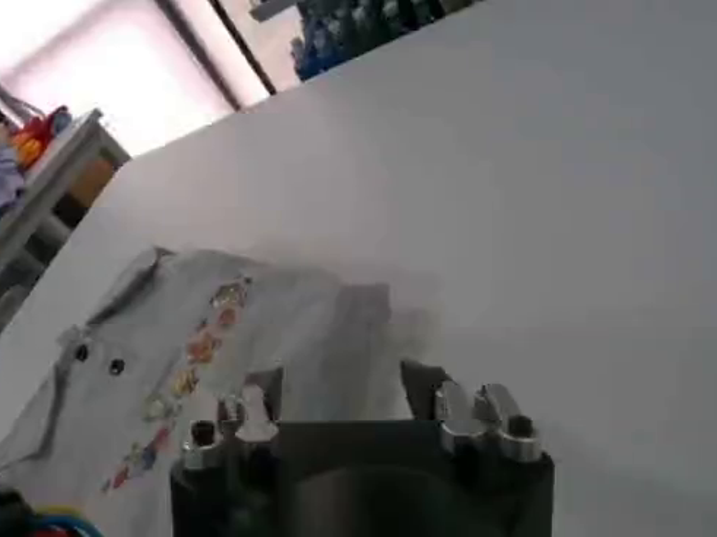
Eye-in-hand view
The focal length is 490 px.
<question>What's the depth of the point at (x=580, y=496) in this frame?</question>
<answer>18.6 centimeters</answer>
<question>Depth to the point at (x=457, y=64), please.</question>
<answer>43.1 centimeters</answer>
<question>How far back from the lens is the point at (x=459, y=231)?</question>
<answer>30.4 centimeters</answer>
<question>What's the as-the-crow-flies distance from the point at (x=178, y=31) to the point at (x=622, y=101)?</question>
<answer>214.1 centimeters</answer>
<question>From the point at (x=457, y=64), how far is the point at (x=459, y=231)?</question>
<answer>20.3 centimeters</answer>
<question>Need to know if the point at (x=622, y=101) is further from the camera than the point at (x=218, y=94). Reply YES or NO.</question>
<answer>NO</answer>
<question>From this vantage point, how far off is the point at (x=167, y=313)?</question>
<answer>34.7 centimeters</answer>
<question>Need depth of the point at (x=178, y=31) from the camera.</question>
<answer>201.5 centimeters</answer>
